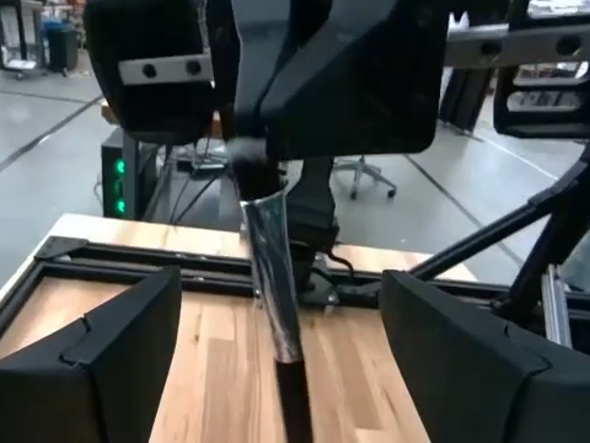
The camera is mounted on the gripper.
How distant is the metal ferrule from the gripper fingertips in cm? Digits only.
2.9
